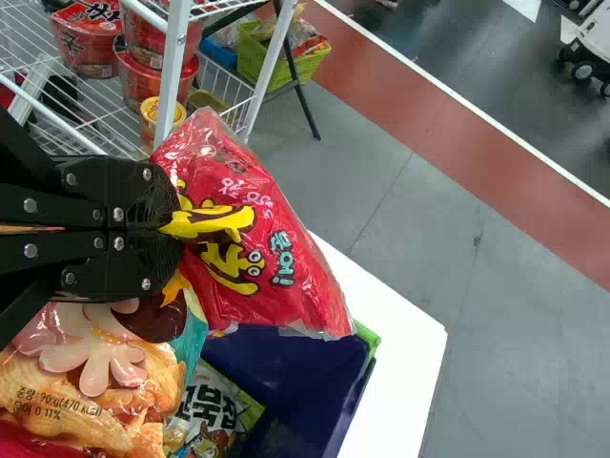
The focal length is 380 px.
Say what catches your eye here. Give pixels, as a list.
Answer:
- red snack bag [267,249]
- purple crate [285,363]

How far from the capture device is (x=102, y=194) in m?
0.154
